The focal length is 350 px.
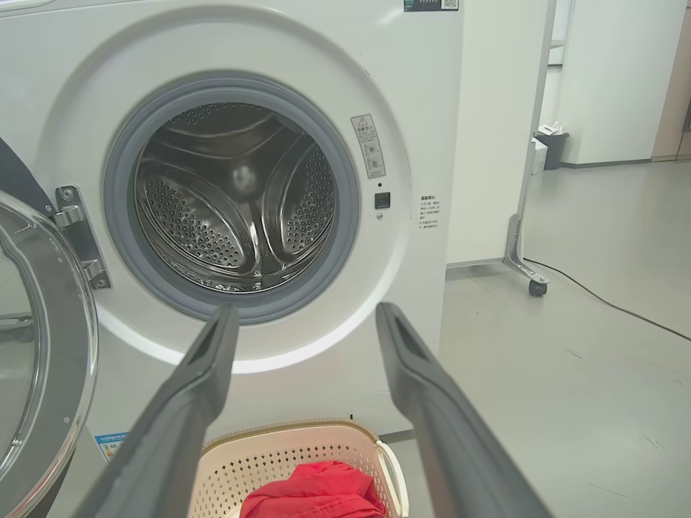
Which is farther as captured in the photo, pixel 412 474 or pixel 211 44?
pixel 412 474

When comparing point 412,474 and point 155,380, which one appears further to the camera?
point 412,474

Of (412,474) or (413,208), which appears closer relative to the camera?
(413,208)

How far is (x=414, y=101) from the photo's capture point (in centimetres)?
40.1

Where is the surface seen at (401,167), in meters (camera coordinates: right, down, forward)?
(0.064, -0.106, 0.419)

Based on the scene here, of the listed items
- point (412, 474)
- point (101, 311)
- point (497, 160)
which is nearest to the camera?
point (101, 311)

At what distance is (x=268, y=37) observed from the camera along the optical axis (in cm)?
32.9

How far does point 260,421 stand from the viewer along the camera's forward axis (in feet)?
1.733

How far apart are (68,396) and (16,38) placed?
1.085ft

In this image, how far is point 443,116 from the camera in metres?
0.418

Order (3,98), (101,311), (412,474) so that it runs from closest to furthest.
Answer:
(3,98) → (101,311) → (412,474)

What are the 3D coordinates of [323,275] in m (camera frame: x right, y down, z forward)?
(-0.029, 0.022, 0.466)

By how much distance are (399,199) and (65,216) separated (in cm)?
39.1

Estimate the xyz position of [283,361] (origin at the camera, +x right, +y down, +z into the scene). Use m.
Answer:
(-0.087, 0.145, 0.491)

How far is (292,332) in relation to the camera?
1.611 ft

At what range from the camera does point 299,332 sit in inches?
19.40

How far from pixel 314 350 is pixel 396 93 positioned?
0.338 m

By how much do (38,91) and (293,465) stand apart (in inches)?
21.70

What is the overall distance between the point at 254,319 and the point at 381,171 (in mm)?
253

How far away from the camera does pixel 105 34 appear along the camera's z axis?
28.8cm

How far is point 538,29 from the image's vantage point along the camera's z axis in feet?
3.187

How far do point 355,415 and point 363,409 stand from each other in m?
0.017

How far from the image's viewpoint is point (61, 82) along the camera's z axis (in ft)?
0.976
